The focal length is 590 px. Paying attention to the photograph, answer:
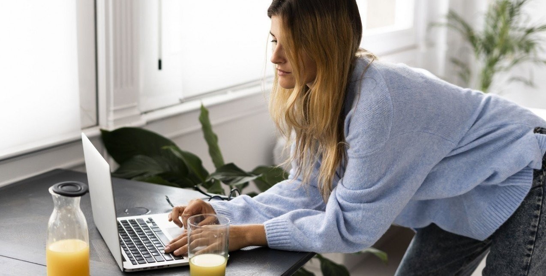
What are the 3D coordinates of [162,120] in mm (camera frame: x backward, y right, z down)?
(-2178, -410, -64)

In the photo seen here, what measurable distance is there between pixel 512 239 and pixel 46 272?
3.63 feet

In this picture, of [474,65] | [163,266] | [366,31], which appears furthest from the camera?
[474,65]

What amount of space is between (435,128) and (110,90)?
42.5 inches

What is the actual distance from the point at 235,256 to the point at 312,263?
1.57m

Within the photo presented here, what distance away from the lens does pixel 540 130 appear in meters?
1.49

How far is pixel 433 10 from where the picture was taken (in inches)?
171

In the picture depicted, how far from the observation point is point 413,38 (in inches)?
163

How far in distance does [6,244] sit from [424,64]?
3.61 meters

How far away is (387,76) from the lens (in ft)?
4.23

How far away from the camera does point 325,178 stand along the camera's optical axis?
1375 mm

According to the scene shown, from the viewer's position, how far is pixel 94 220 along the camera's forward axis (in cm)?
135

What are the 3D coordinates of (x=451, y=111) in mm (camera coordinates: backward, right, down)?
(-1415, 431, -64)

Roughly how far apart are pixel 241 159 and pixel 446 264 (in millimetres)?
1168

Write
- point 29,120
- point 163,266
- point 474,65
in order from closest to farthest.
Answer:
point 163,266 → point 29,120 → point 474,65

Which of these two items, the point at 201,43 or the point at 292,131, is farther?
the point at 201,43

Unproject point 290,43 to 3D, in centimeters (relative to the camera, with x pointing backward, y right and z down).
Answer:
(-127, 4, -20)

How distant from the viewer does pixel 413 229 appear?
178cm

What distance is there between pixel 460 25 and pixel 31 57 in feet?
11.9

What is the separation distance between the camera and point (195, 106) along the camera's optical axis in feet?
7.57

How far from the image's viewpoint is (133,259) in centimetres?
112

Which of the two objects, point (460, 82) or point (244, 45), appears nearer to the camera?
point (244, 45)
